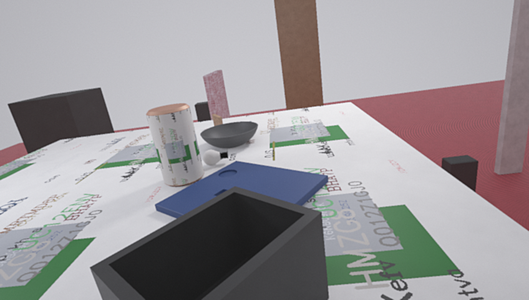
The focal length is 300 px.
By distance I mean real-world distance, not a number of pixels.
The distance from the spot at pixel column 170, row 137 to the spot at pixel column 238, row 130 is 26.4 centimeters.
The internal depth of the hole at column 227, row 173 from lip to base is 0.3 centimeters.
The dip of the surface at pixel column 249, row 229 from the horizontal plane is 90°.
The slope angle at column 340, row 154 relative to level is 0°.
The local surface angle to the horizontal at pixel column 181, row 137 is 90°.
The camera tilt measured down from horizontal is 19°.
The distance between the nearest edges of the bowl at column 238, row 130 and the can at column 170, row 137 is 8.1 centimeters.
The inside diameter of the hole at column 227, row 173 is 3.0 centimeters.
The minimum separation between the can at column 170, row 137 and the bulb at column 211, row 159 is 1.6 centimeters.
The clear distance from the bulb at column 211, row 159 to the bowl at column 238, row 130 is 4.4 centimeters.
